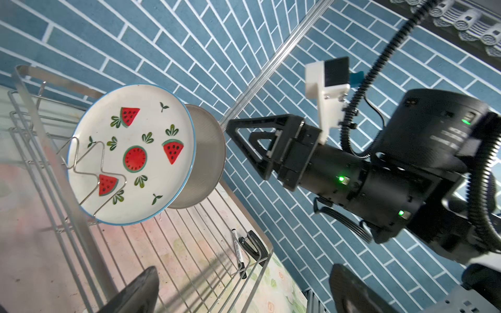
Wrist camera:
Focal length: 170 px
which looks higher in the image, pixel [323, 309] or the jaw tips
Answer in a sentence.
In the image, the jaw tips appear higher than pixel [323, 309].

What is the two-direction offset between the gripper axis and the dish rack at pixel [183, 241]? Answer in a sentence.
It's 12.3 centimetres left and 20.1 centimetres down.

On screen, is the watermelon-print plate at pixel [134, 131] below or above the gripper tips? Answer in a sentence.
In the photo, the watermelon-print plate at pixel [134, 131] is above the gripper tips.

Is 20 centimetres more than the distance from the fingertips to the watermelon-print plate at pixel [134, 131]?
No.

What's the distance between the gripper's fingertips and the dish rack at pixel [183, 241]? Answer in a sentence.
The gap is 31.4 centimetres.

